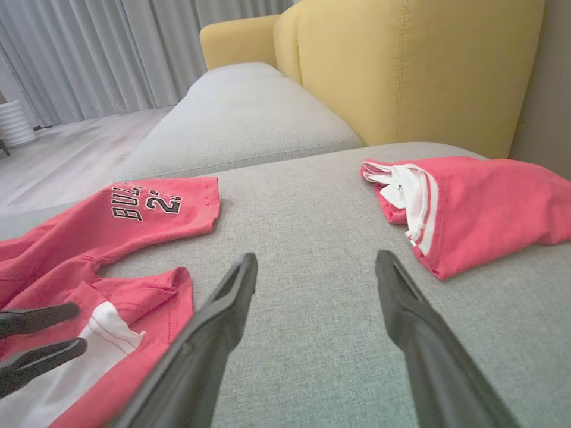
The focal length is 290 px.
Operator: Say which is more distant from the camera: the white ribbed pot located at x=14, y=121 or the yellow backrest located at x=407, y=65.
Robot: The white ribbed pot
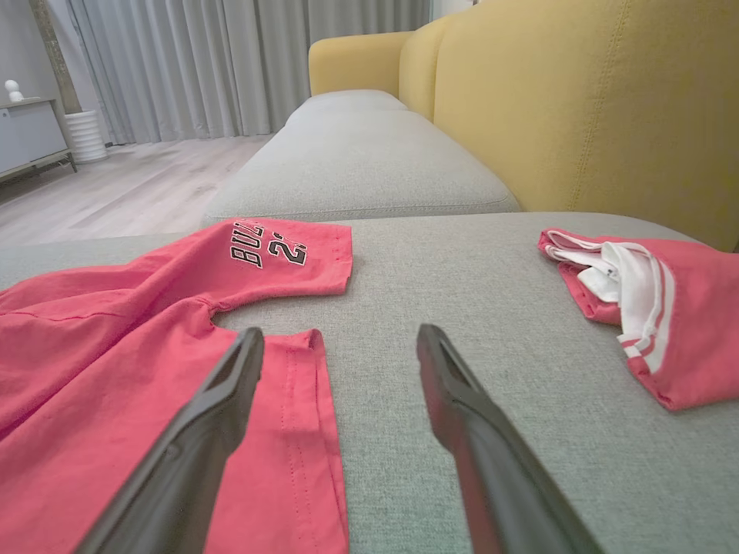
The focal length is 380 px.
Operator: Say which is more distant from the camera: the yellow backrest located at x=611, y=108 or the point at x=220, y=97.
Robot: The point at x=220, y=97
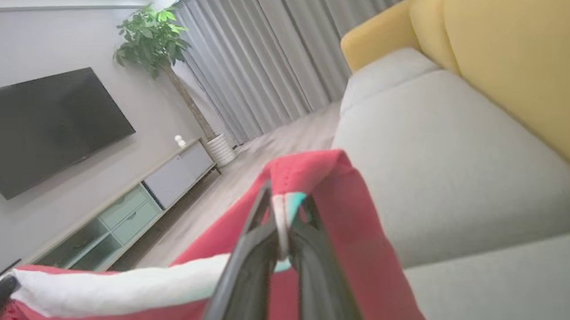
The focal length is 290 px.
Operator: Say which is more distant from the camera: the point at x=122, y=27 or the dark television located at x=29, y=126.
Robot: The point at x=122, y=27
